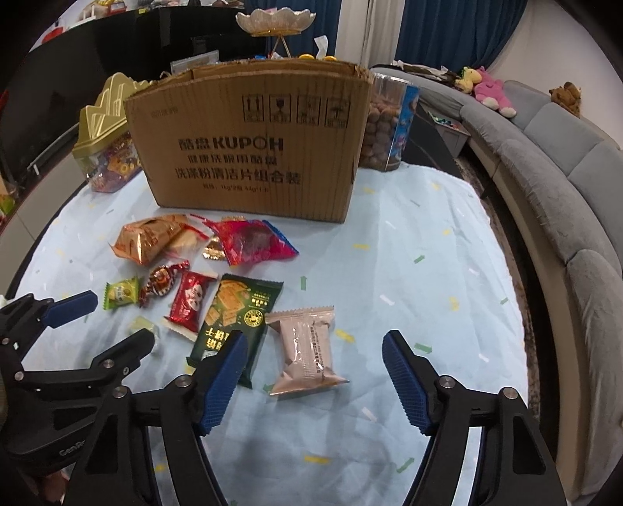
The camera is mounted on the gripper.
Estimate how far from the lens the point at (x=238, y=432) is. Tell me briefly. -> Seen from the camera, the point at (x=238, y=432) lies at a depth of 12.8 centimetres.
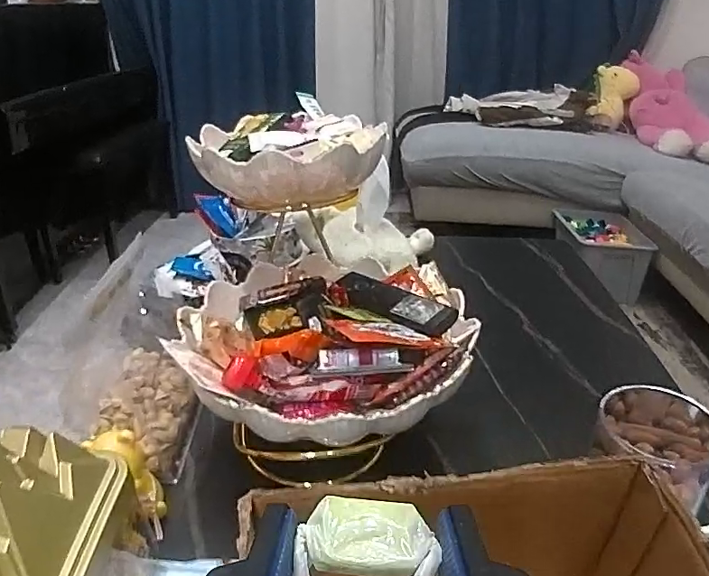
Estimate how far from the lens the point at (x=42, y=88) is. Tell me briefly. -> Seen from the camera, the point at (x=42, y=88) lies at a depth of 189.1 centimetres.
